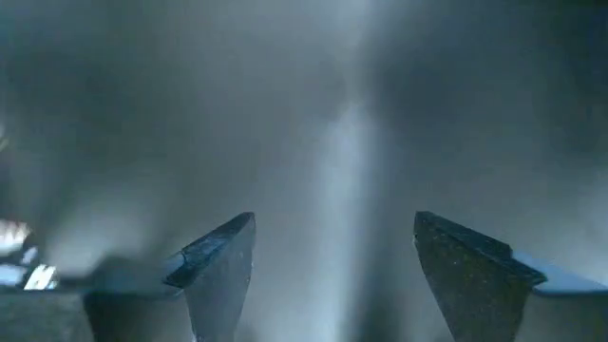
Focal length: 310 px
The distance from the camera to point (52, 141) is 27.2 cm.
From point (522, 83) to point (416, 183) it is 9.1 cm.
Point (66, 18) lies at roughly 23.0 cm from the camera.
The actual distance between point (52, 141) and point (66, 18) is close to 10.8 cm.
In the real scene, point (139, 107) and point (309, 302) are separated by 22.0 cm, point to point.
Looking through the camera, point (416, 183) is about 22.4 cm away.
The range from the camera to point (139, 107) is 24.5 cm.
